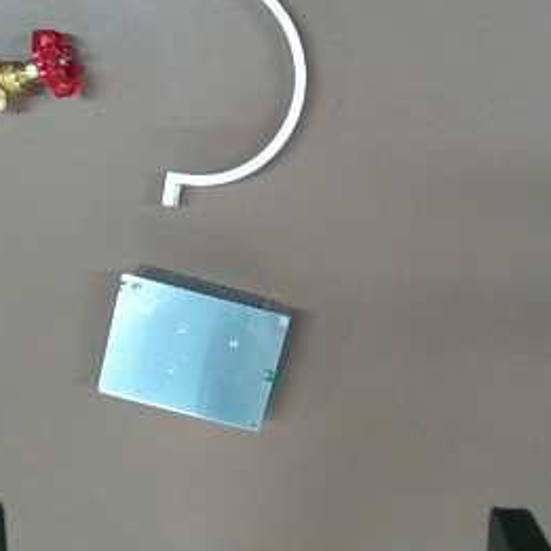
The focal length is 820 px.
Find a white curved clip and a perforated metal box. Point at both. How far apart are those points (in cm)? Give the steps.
White curved clip: pixel (176, 180), depth ≈ 61.4 cm
Perforated metal box: pixel (195, 345), depth ≈ 62.5 cm
Offset across the image ≈ 12.5 cm
Depth offset = 62.5 - 61.4 = 1.1 cm
Total distance = √(offset across the image² + depth offset²) = √(12.5² + 1.1²) = 12.5 cm
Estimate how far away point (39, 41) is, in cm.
57.6
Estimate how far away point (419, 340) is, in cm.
65.9
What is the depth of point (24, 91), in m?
0.623
